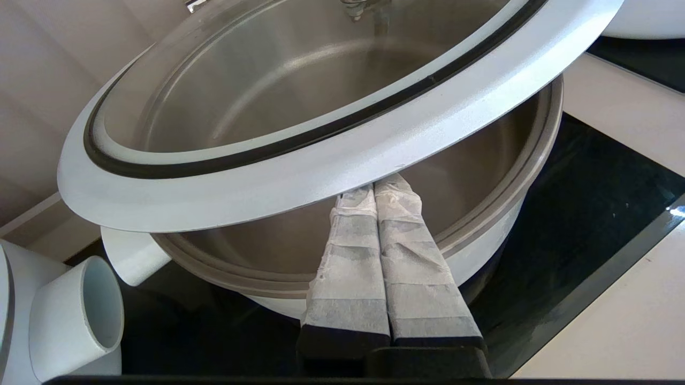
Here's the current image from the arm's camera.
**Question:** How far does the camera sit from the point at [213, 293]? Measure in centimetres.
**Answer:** 31.7 centimetres

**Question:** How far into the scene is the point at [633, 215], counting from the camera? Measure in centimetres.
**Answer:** 27.4 centimetres

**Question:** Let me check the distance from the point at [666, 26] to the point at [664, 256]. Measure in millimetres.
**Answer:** 228 millimetres

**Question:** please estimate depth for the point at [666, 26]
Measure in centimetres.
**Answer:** 32.7 centimetres

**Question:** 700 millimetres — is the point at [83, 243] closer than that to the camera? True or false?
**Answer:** True

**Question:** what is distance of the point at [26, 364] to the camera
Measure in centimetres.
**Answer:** 22.5 centimetres

